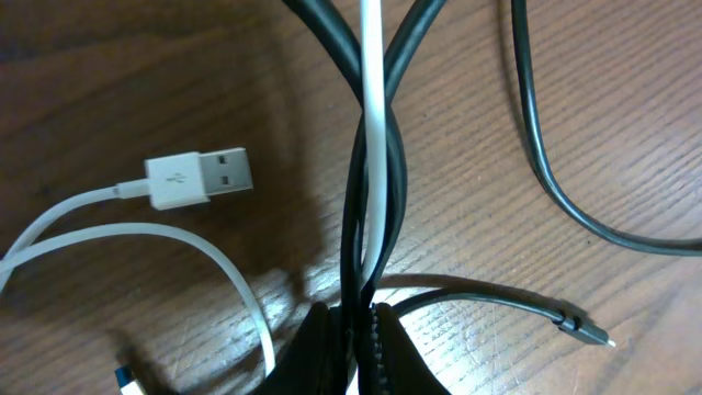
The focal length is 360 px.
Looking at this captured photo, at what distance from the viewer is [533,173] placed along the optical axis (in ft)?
0.44

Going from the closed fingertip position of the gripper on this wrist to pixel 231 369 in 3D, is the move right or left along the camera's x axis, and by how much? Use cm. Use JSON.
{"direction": "left", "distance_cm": 3.8}

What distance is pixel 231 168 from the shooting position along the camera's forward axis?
0.342 ft

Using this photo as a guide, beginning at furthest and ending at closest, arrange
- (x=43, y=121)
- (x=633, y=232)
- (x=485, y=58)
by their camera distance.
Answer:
(x=633, y=232)
(x=485, y=58)
(x=43, y=121)

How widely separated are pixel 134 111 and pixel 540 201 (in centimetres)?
14.1

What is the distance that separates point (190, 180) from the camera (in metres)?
0.10

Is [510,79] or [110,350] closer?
[110,350]

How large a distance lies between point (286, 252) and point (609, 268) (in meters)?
0.14

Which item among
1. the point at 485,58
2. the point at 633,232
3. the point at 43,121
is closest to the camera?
the point at 43,121

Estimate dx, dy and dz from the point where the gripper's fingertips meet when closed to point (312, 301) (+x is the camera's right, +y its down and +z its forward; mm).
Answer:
(-13, 0, 23)

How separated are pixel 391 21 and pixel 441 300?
0.10 metres

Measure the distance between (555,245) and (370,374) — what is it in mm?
105

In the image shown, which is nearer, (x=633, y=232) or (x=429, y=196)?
(x=429, y=196)

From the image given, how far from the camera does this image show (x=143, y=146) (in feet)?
0.32

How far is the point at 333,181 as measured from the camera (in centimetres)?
11.4

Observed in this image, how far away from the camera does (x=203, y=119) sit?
100mm

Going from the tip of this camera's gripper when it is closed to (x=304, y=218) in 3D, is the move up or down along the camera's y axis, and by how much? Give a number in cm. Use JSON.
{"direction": "up", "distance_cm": 2.7}

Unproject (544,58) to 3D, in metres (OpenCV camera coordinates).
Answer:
(0.069, -0.051, 0.128)

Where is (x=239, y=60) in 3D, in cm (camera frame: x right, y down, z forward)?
(-3.2, -3.9, 10.1)

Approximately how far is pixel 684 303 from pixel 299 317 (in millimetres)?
188

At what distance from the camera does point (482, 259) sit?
0.442ft

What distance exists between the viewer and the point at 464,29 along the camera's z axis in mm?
118

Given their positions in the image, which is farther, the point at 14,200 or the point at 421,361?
the point at 14,200

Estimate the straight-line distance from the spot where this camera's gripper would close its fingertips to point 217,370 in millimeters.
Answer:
51

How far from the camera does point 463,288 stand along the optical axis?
0.13 metres

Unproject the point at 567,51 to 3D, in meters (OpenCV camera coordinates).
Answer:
(0.079, -0.054, 0.130)
